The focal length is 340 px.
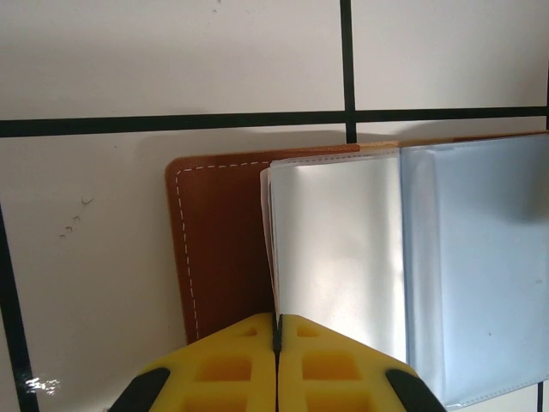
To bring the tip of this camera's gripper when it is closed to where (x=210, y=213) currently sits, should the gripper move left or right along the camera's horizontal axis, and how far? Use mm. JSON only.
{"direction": "left", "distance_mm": 19}

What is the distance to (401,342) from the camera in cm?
11.6

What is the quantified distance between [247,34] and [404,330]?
108 mm

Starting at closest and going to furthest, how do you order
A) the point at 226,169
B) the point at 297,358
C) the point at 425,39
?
the point at 297,358 < the point at 226,169 < the point at 425,39

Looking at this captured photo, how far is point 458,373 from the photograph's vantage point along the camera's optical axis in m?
0.126

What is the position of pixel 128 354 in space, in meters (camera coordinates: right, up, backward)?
(-0.040, -0.041, -0.094)

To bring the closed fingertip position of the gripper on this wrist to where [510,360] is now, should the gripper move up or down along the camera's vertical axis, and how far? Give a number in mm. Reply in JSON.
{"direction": "down", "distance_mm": 26}

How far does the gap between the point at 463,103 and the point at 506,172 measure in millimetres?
30

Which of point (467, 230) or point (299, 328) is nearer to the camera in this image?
point (299, 328)

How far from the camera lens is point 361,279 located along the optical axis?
0.351 ft

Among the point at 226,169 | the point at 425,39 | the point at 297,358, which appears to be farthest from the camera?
the point at 425,39

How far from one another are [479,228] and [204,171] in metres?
0.099

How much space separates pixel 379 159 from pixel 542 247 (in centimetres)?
8.3

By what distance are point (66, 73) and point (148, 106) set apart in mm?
20

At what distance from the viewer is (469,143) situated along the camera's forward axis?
11.8 cm

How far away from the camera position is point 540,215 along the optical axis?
13.1cm

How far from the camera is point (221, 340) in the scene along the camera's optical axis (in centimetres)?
7.5

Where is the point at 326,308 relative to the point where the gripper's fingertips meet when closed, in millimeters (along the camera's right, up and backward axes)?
(15, 3, -10)

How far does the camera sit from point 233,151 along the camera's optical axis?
98 mm

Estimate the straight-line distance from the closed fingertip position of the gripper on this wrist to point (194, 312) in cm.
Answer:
2.5

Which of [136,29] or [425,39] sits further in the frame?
[425,39]

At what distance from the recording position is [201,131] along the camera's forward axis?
94 millimetres

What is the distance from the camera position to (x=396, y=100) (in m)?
0.116

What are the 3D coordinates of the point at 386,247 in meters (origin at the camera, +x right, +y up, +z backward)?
(0.037, -0.013, -0.109)

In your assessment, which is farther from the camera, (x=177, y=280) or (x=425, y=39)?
(x=425, y=39)

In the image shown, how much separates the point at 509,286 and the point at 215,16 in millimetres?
139

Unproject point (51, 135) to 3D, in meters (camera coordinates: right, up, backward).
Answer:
(-0.054, 0.018, -0.082)
